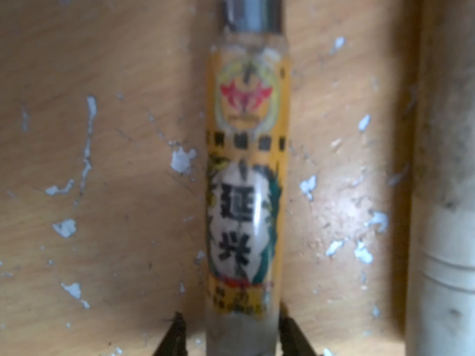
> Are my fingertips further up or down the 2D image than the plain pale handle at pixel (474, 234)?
Down.
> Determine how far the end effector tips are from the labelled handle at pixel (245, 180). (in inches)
2.5in.
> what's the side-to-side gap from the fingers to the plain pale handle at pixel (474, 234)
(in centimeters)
5.8cm to the right.
